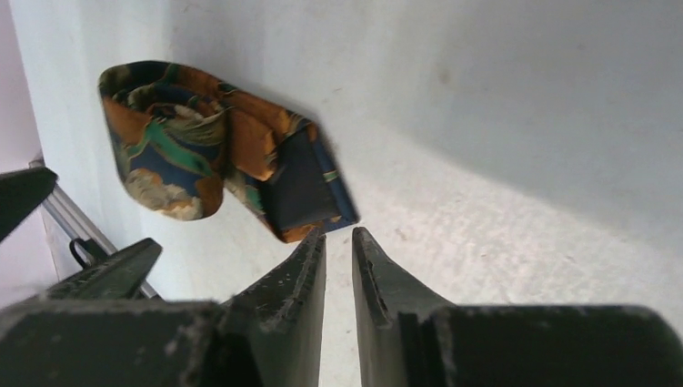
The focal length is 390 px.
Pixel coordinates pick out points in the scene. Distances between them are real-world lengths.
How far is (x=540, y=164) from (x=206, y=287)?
296 mm

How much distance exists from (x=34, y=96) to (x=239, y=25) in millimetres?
445

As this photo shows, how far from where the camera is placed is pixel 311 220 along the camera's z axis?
0.725 ft

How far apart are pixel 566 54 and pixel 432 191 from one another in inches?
2.86

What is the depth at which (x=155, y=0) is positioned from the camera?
10.29 inches

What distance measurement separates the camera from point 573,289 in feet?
0.49

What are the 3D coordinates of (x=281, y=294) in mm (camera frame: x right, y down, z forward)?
(-13, 22, 85)

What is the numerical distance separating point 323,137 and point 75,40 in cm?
31.2

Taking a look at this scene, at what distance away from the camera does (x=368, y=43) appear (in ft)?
0.56

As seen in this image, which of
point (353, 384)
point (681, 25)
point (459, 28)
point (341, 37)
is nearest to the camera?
point (681, 25)

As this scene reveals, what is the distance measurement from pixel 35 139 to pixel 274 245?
0.57 m

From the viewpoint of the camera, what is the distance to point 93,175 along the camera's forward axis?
443mm

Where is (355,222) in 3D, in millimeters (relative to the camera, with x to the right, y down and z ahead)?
(7, 15, 206)

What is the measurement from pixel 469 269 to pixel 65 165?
53.4 centimetres

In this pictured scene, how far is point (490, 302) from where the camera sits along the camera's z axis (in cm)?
17.2

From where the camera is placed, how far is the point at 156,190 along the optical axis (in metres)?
0.22

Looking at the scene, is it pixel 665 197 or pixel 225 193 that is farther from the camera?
pixel 225 193

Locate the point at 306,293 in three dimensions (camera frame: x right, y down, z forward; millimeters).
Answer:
(-8, 22, 86)

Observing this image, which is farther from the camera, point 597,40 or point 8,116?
point 8,116

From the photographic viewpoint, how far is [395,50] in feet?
0.54

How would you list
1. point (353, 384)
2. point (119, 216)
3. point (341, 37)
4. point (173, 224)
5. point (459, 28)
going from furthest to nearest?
1. point (119, 216)
2. point (173, 224)
3. point (353, 384)
4. point (341, 37)
5. point (459, 28)

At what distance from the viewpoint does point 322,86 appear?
0.635ft

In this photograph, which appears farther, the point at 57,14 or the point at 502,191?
the point at 57,14
